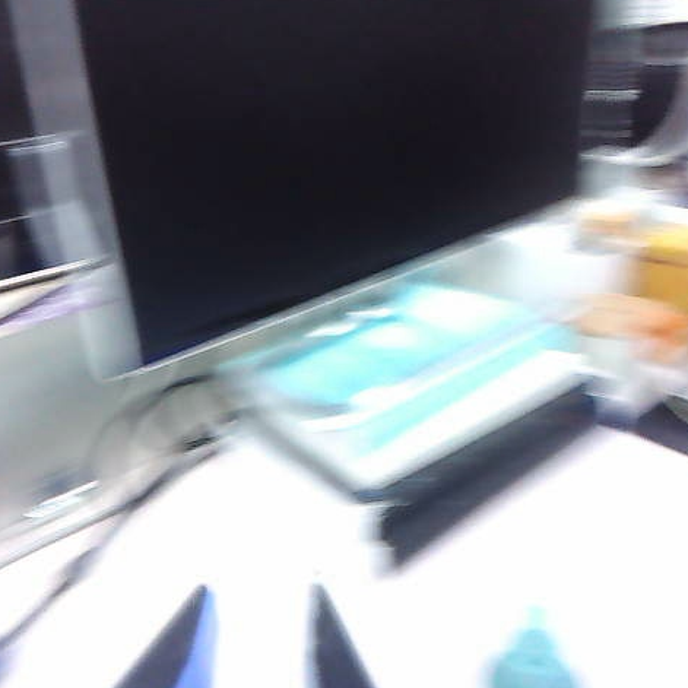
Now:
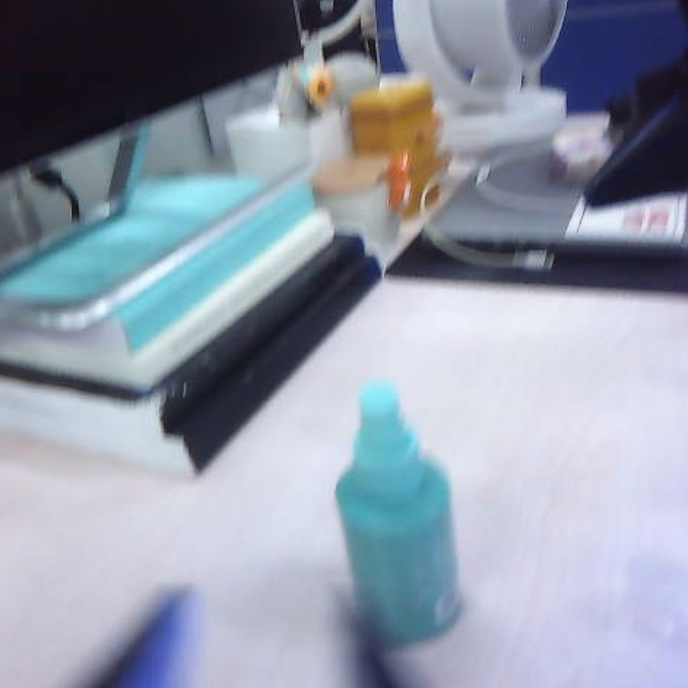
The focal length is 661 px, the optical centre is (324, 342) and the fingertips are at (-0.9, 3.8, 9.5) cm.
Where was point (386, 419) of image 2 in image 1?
[540, 639]
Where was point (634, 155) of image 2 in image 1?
out of view
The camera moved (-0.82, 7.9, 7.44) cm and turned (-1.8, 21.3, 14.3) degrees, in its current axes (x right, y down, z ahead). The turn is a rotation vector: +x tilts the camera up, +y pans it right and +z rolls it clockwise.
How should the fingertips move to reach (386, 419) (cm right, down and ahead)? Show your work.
Same point in image 1: (540, 639)
Lens distortion: small
With the camera's turn undone = (540, 639) rotated by (1.8, -21.3, -14.3) degrees = (347, 568)
Parallax in y = 568 - 419 = 149 px
Pixels from centre = 568 - 342 = 226 px
Depth = (focal length * move down - pixels from centre * move ahead) / parallax = (661 * 7.9 - 226 * 7.44) / 149 = (5221.9 - 1681.44) / 149 = 3540.46 / 149 = 23.8 cm
Right of the camera = (x - centre x) * depth / focal length = (386 - 324) * 23.8 / 661 = 2.2 cm
Down from the camera = (y - centre y) * depth / focal length = (419 - 342) * 23.8 / 661 = 2.8 cm
Offset = (right, down, depth) - fingertips = (2.2, 2.8, 23.8) - (-0.9, 3.8, 9.5) = (3.1, -1.0, 14.3) cm
Between the fingers? no
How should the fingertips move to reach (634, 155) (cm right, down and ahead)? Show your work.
Same point in image 1: out of view, so can't triangulate
Estimated depth ~ 28.8 cm
Right of the camera = (x - centre x) * depth / focal length = (634 - 324) * 28.8 / 661 = 13.5 cm
Down from the camera = (y - centre y) * depth / focal length = (155 - 342) * 28.8 / 661 = -8.1 cm
Offset = (right, down, depth) - fingertips = (13.5, -8.1, 28.8) - (-0.9, 3.8, 9.5) = (14.4, -11.9, 19.3) cm
Between the fingers? no
